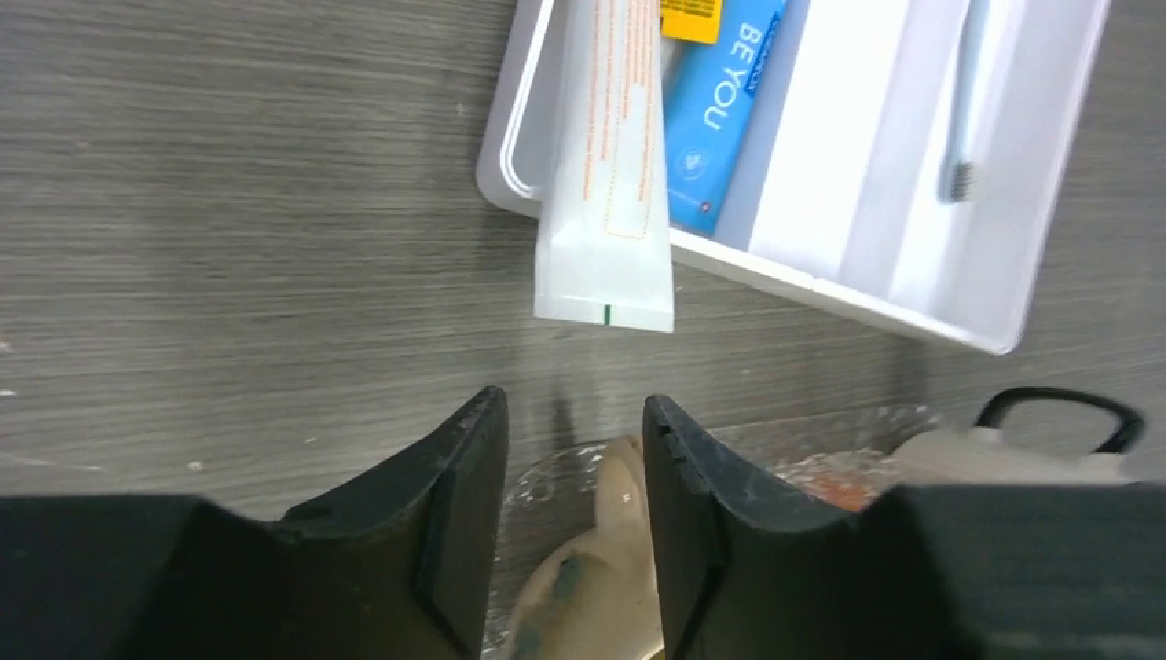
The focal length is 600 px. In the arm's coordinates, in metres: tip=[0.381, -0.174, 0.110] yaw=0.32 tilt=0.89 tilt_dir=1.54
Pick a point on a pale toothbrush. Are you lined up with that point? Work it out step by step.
Pale toothbrush: pixel (963, 96)
Going straight down, the gripper lands at: (484, 366)
Offset right in the picture ≈ 0.250 m
Offset up in the picture ≈ 0.133 m
Picture right, in the arm's axes = (cos(yaw), sin(yaw)) = (cos(0.32), sin(0.32)) = (0.949, 0.315)
Picture up, in the arm's axes = (-sin(yaw), cos(yaw)) = (-0.315, 0.949)
Move = offset right × picture right + offset up × picture up = 0.250 × (0.949, 0.315) + 0.133 × (-0.315, 0.949) = (0.195, 0.205) m
Target = tip + move = (0.381, -0.174) + (0.195, 0.205) = (0.576, 0.031) m
Distance to move = √(0.195² + 0.205²) = 0.283 m
Lined up (within 0.02 m)? 0.283 ≥ 0.02, so no
